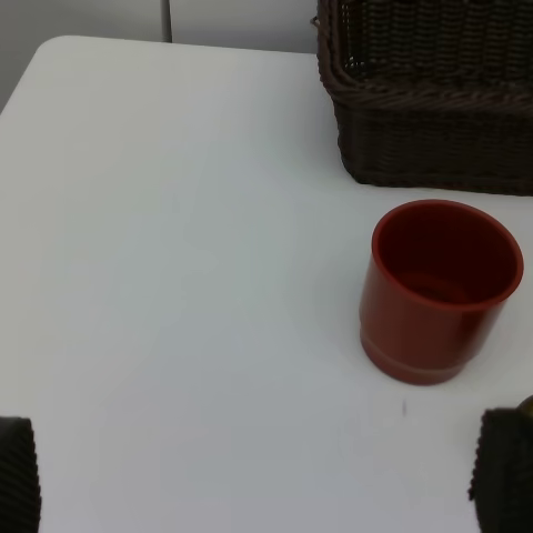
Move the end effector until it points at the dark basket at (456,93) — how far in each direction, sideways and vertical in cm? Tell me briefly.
Slide 13.9 centimeters right and 1.0 centimeters up.
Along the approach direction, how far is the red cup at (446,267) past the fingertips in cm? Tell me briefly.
28.8 centimeters forward.
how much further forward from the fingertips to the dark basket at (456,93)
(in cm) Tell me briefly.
The dark basket at (456,93) is 34.1 centimeters ahead.
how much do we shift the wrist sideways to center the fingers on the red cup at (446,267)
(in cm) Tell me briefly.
From here, 13.0 centimeters right.
